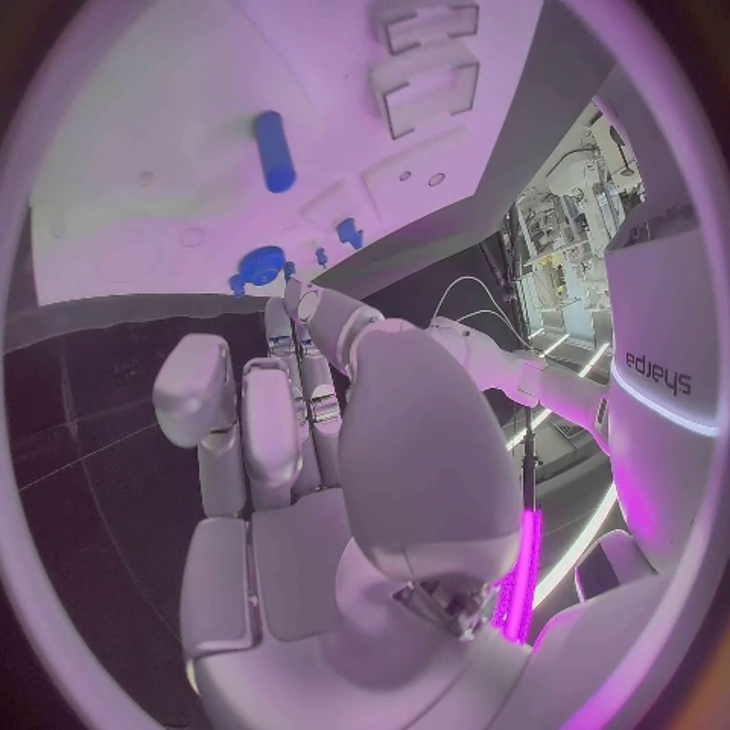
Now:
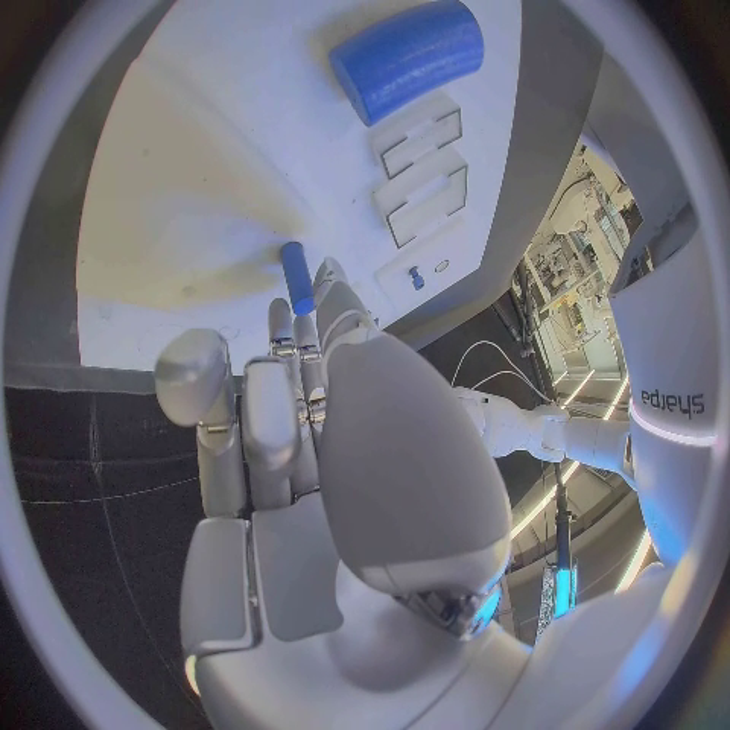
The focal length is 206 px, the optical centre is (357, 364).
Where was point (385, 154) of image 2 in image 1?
[390, 26]
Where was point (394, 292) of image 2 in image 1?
[382, 201]
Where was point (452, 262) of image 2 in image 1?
[447, 178]
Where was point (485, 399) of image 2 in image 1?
[467, 332]
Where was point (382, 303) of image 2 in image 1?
[368, 213]
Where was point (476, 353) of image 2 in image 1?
[462, 287]
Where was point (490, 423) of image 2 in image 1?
[470, 356]
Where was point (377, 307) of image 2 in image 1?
[362, 217]
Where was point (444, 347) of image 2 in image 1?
[427, 278]
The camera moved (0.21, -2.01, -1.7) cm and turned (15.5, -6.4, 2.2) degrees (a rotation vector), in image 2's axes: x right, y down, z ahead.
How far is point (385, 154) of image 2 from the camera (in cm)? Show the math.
Match in image 1: (390, 26)
Lens distortion: too large to triangulate
Depth by eye ~ 9.5 cm
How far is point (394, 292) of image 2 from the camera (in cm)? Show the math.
Match in image 1: (382, 201)
Lens distortion: too large to triangulate
Depth by eye ~ 26.6 cm
